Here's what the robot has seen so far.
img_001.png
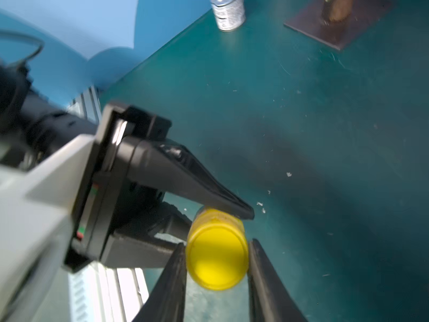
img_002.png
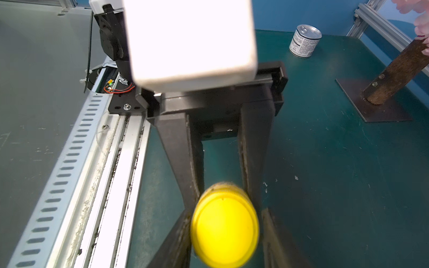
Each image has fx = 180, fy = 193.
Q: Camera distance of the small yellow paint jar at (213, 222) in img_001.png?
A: 3.7 inches
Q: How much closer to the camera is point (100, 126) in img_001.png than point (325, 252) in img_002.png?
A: 6.6 inches
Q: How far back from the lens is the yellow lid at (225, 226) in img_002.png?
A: 3.5 inches
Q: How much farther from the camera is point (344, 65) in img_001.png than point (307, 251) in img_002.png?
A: 1.8 inches
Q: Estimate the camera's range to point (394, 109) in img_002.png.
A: 17.3 inches
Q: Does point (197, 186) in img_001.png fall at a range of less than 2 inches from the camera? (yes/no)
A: no
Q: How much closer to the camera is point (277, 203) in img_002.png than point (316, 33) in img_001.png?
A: 2.2 inches
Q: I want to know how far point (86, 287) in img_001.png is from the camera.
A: 12.0 inches
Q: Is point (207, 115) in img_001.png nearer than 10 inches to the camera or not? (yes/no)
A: no
